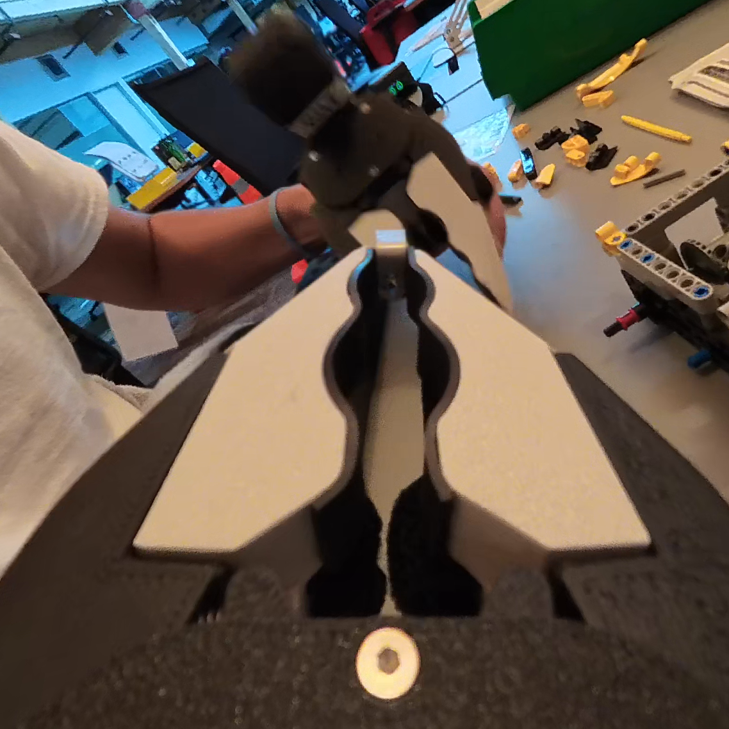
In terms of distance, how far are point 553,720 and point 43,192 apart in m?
0.439

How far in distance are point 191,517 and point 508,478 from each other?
0.043 metres

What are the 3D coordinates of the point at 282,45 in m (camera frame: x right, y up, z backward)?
(-0.036, 0.141, -0.214)

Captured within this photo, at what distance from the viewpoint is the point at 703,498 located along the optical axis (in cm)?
6.9

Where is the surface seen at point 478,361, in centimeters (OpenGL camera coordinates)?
(2.1, 0.1, -9.3)

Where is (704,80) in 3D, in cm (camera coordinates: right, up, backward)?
(23.6, 19.7, -32.2)

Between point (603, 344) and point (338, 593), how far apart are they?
161 mm

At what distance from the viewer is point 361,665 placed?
2.13 inches

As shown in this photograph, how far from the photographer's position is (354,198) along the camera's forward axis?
0.285m

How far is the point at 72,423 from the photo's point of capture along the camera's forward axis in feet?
1.082

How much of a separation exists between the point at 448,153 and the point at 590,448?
0.229 meters

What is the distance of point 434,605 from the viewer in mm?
201

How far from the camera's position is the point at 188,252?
43.9cm

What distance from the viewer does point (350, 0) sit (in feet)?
11.697

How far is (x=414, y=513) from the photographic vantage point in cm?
23.5

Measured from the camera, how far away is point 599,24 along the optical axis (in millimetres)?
447
